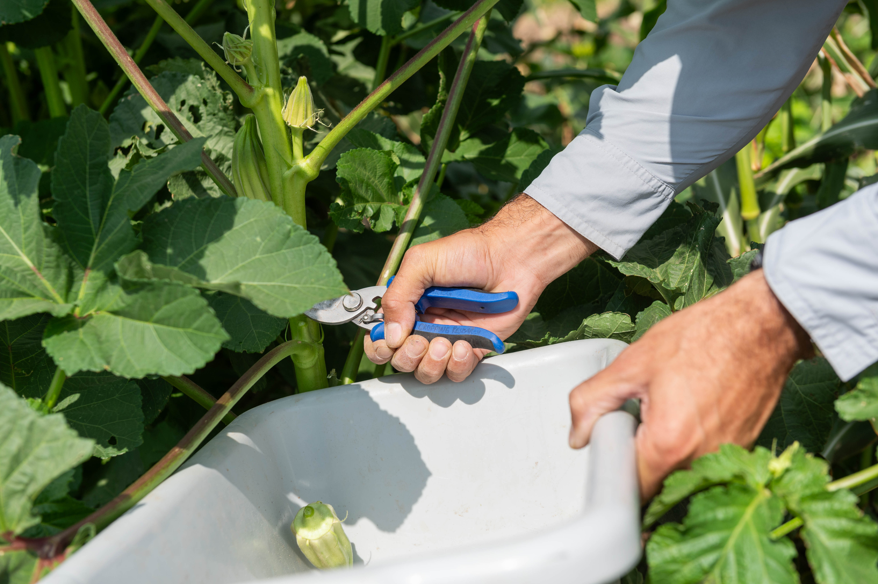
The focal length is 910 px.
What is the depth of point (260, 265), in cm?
61.6
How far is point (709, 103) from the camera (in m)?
0.791
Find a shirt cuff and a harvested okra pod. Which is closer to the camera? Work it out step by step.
Shirt cuff: pixel (601, 193), depth ≈ 79.7 cm
Harvested okra pod: pixel (322, 537), depth ≈ 66.0 cm
Depths: 66.0 < 79.7
Closer to the camera: harvested okra pod
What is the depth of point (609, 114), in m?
0.818
